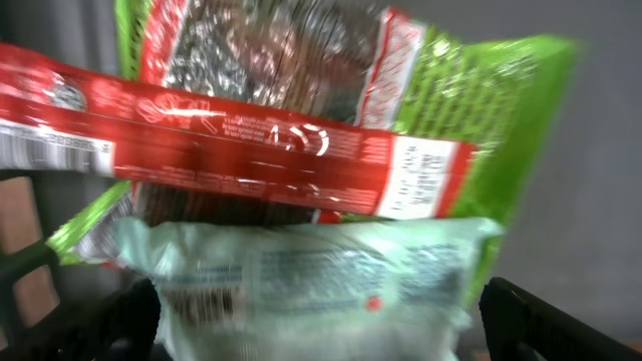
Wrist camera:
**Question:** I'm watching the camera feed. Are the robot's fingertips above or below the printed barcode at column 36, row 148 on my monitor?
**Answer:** below

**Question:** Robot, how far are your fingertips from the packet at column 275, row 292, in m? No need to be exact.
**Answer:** about 0.02m

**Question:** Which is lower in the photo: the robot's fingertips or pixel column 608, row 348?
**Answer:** pixel column 608, row 348

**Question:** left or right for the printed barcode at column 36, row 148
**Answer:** left

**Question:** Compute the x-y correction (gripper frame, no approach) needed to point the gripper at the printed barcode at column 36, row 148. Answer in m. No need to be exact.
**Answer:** left 0.08m, up 0.04m

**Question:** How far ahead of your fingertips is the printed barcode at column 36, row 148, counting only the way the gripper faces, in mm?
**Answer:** about 12mm

